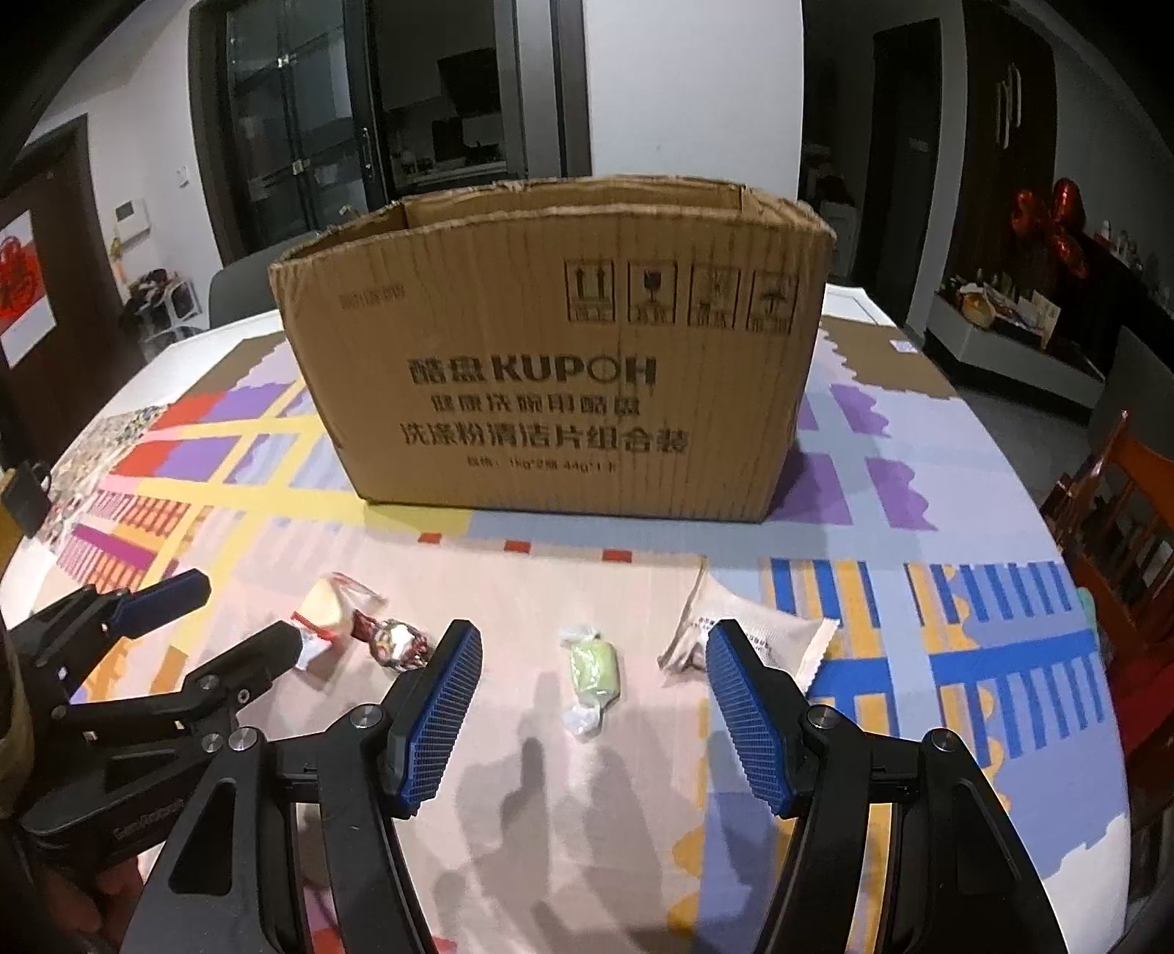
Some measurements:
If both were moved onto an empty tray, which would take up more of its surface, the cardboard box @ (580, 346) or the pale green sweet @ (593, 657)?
the cardboard box

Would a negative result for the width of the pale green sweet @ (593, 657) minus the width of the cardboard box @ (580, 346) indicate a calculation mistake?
no

